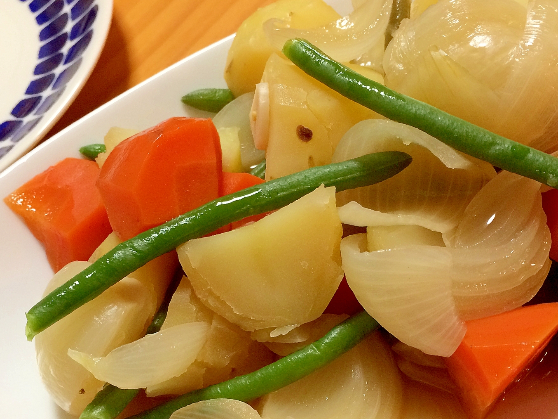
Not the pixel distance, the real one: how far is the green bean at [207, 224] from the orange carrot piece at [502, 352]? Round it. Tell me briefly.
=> Roughly 0.07 m.
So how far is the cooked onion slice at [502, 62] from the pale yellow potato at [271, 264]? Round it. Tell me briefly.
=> Around 0.07 m.
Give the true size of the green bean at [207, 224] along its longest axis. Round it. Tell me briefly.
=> Around 0.10 m, longest side.
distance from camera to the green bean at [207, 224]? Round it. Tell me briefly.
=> Roughly 0.19 m from the viewpoint.
